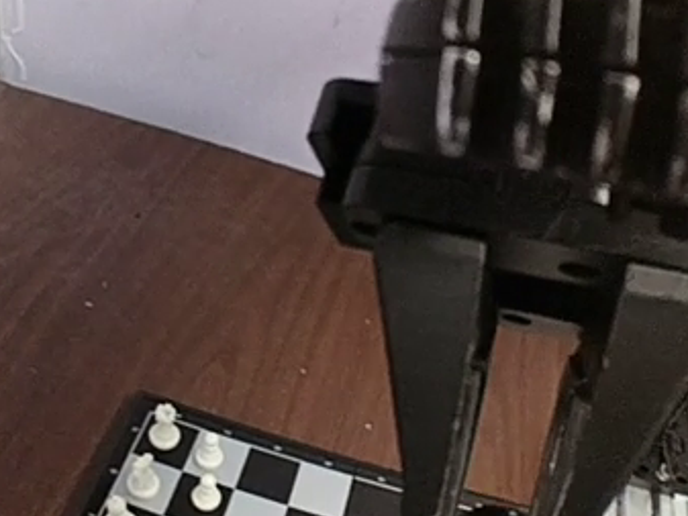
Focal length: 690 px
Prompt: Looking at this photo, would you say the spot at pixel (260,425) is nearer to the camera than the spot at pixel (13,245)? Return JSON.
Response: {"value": true}

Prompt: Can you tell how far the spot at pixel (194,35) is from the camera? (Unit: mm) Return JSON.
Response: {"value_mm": 676}

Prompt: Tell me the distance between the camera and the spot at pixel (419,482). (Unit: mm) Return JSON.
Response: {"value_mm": 119}

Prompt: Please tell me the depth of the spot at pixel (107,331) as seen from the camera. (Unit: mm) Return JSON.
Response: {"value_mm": 457}

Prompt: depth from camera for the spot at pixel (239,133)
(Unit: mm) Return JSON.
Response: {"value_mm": 729}

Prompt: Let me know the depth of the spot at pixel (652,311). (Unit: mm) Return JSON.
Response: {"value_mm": 106}

